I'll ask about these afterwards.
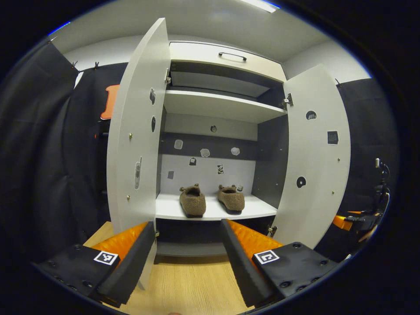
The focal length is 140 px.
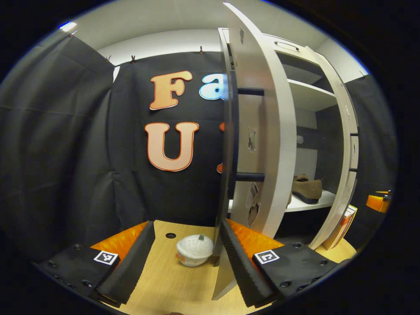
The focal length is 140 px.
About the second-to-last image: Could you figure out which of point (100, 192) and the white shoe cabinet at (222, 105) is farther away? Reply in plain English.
Point (100, 192), it's more distant.

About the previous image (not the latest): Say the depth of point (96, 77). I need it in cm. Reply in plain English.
That's 68.6 cm.

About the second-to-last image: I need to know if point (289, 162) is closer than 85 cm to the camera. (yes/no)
yes

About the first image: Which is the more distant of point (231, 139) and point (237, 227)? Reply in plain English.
Point (231, 139) is farther.

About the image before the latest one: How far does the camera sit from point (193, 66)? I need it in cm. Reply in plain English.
Maybe 45.9 cm.

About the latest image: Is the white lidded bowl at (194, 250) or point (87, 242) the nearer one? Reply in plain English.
The white lidded bowl at (194, 250) sits closer.

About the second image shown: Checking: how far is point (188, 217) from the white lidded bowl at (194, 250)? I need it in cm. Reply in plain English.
Looks like 51.2 cm.

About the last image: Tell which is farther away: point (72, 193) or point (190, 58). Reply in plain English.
It's point (190, 58).

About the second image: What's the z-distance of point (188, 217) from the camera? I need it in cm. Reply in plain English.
Around 88.4 cm.

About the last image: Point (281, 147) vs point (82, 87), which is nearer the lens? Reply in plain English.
Point (281, 147) is closest.

